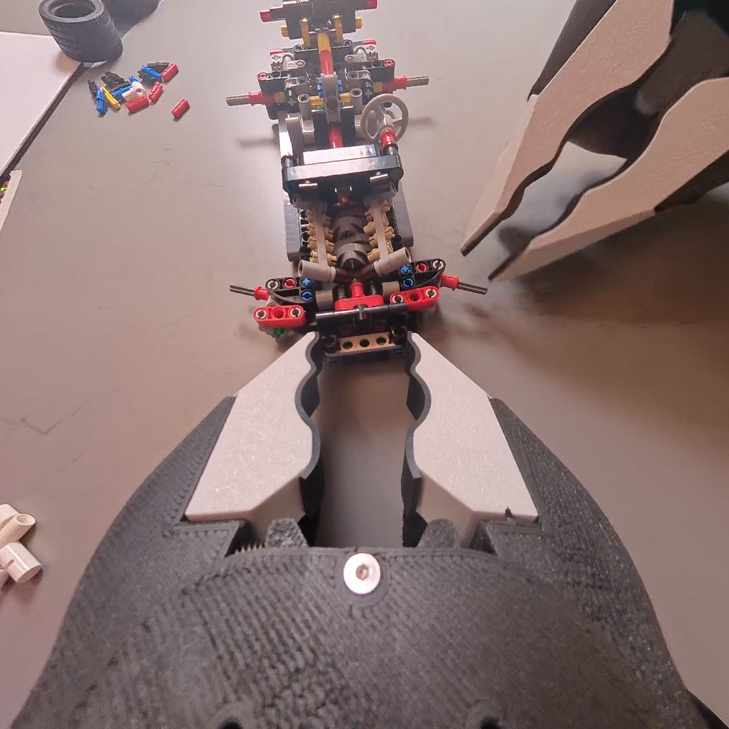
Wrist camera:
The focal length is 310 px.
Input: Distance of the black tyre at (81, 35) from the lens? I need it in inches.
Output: 8.7 in
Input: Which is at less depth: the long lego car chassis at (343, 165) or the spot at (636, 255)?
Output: The long lego car chassis at (343, 165)
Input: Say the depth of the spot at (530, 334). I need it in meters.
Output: 0.166 m
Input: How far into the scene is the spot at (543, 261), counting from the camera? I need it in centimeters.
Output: 14.6 cm
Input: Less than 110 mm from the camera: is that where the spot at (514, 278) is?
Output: No
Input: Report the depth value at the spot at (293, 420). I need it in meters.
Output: 0.085 m
